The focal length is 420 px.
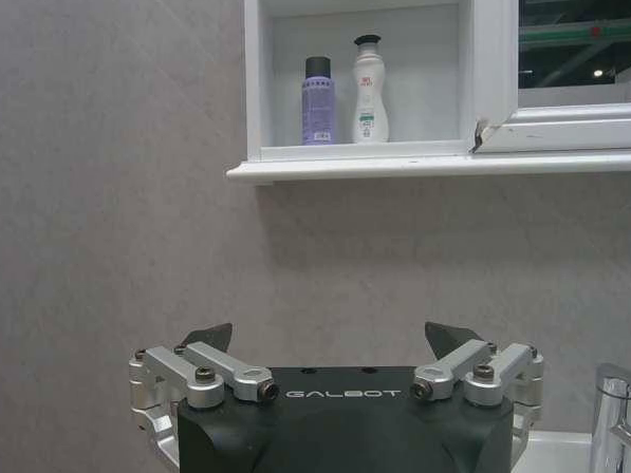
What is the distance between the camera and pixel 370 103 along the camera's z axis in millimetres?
543

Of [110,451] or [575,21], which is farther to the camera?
[110,451]

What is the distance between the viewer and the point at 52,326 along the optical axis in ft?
2.205

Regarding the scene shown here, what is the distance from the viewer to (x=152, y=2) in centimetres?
63.8

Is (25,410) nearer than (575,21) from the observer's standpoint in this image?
No

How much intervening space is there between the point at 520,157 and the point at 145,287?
56.6 centimetres

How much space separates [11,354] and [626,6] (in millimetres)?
1033

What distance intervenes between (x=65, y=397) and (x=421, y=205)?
2.137 feet

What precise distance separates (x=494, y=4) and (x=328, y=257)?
38.7 cm

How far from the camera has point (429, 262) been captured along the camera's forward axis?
1.994ft

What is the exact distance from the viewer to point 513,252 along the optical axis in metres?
0.596

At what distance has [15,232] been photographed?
67.0 centimetres

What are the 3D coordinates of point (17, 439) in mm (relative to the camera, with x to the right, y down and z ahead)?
(-502, 343, 688)

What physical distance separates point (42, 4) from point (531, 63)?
74.0cm

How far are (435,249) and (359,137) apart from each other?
0.197 m

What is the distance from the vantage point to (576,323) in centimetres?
59.2

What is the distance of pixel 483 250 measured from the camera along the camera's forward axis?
0.600 metres

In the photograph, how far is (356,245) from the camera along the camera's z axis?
2.023ft

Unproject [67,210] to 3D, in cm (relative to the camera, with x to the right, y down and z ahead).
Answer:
(-40.1, -4.2, 66.1)

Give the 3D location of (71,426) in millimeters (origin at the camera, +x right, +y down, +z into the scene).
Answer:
(-405, 315, 679)
